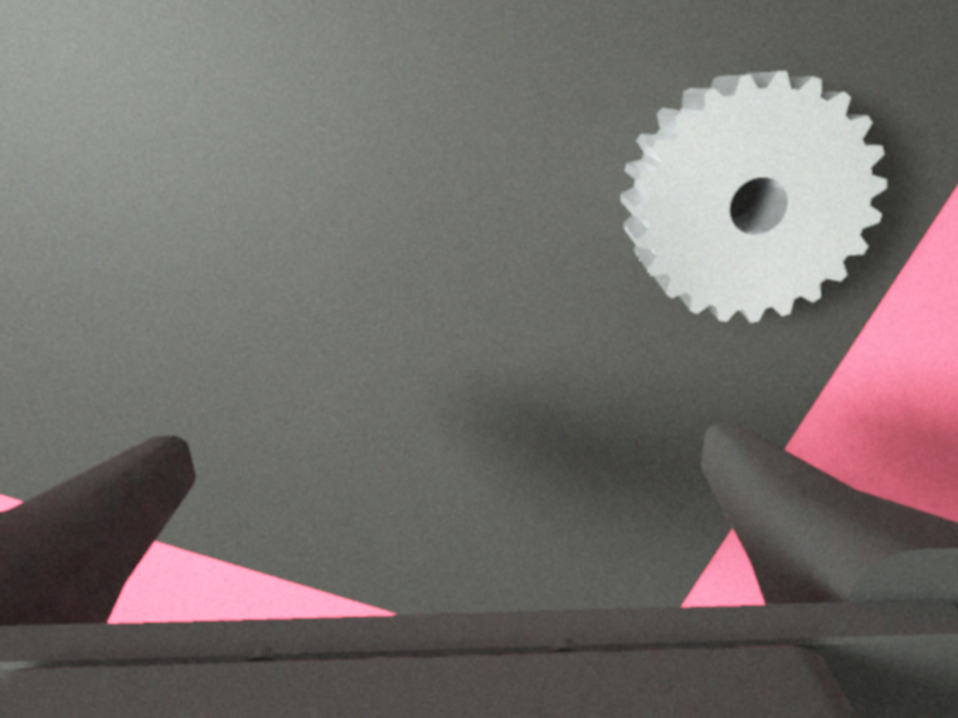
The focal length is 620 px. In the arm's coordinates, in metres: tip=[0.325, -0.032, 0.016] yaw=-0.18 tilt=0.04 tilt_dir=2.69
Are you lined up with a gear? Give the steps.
Gear: pixel (784, 210)
Spot straight below the gripper: (470, 345)
Offset right in the image ~ 0.077 m
Offset up in the image ~ 0.042 m
Image right, in the arm's axes = (cos(yaw), sin(yaw)) = (cos(-0.18), sin(-0.18)) = (0.984, -0.179)
Image up, in the arm's axes = (-sin(yaw), cos(yaw)) = (0.179, 0.984)
Move = offset right * image right + offset up * image up = 0.077 * (0.984, -0.179) + 0.042 * (0.179, 0.984) = (0.083, 0.028) m
Goal = tip + move = (0.325, -0.032) + (0.083, 0.028) = (0.408, -0.004) m
Length of the move = sqrt(0.083**2 + 0.028**2) = 0.088 m
Lined up (within 0.02 m)? 0.088 >= 0.02, so no
